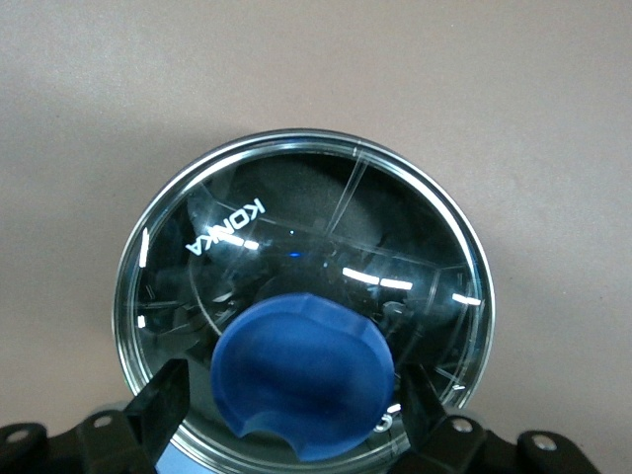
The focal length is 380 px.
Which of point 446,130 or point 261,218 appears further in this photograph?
point 446,130

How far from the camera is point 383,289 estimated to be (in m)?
0.173

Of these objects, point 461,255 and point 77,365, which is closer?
point 461,255

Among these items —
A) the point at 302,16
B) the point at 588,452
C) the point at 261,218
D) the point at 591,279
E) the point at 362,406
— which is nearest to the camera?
the point at 362,406

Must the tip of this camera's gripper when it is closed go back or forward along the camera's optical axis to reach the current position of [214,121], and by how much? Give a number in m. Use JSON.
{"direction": "forward", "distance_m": 0.071}

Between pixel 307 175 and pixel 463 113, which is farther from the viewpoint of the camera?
pixel 463 113

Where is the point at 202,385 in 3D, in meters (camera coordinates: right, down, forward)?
(-0.057, 0.071, 0.187)

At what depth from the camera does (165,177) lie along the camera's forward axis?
0.791ft

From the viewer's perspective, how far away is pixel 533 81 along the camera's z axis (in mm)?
235

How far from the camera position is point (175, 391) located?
13.7cm

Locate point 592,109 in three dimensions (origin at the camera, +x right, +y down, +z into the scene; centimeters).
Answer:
(17.2, -8.3, 23.9)

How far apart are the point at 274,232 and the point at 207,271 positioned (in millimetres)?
32

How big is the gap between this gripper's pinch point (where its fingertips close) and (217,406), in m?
0.046

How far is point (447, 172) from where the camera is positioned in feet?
0.803

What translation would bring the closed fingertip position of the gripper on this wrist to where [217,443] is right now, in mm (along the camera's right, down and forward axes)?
(-40, 39, 25)

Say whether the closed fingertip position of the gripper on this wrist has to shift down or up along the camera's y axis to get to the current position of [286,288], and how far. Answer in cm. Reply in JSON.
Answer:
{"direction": "up", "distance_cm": 4.2}

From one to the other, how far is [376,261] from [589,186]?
0.575ft

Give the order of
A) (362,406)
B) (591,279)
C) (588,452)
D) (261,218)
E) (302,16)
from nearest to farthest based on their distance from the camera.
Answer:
1. (362,406)
2. (261,218)
3. (302,16)
4. (591,279)
5. (588,452)

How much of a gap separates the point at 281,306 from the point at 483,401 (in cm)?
22.4

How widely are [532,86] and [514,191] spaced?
0.213 feet

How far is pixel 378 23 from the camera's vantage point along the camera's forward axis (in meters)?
0.227

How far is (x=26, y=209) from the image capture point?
243mm

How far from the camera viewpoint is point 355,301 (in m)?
0.171

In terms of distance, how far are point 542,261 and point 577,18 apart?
15.1 cm

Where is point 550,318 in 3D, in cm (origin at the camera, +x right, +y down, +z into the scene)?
(16.2, 5.4, 26.5)

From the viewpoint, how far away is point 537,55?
23.3 cm

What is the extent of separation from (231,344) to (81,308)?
18.8 centimetres
